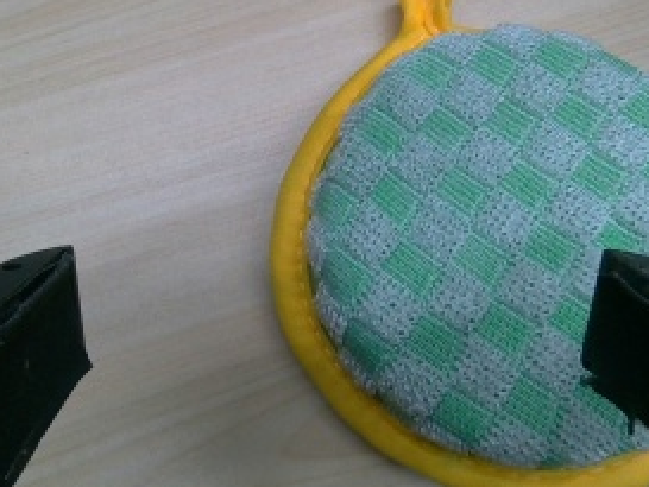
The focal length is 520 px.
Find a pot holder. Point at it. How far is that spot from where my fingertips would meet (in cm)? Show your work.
Where the fingertips would meet: at (332, 267), depth ≈ 11.2 cm
Pot holder: at (505, 155), depth ≈ 11.8 cm
Ahead = object depth − fingertip depth = 11.8 − 11.2 = 0.6 cm
Right of the fingertips ≈ 4.1 cm
Down from the fingertips ≈ -2.5 cm
Total distance = √(ahead² + right² + down²) = √(0.6² + 4.1² + (-2.5)²) = 4.8 cm
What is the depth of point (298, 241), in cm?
13.3
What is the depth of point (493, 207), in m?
0.115
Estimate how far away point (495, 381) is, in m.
0.108
